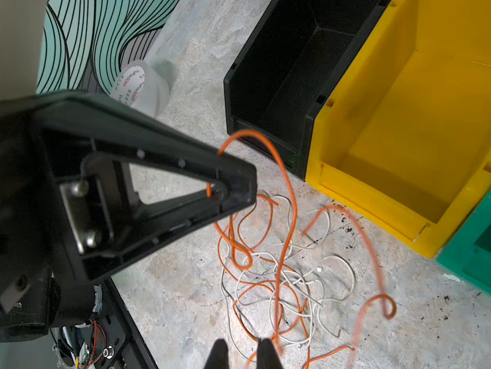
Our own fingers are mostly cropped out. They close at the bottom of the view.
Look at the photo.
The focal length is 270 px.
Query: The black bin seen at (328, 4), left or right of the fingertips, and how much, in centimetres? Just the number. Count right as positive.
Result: +10.1
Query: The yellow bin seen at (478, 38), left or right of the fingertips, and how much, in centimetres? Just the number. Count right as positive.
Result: +20.1
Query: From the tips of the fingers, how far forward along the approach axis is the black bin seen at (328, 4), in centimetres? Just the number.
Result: 29.0
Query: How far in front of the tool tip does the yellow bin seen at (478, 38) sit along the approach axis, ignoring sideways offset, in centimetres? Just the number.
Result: 19.1
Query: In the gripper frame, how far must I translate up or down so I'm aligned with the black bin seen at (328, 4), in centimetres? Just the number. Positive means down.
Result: -13.6
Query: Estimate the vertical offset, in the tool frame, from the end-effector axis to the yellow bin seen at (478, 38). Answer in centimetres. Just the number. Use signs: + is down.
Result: -10.1
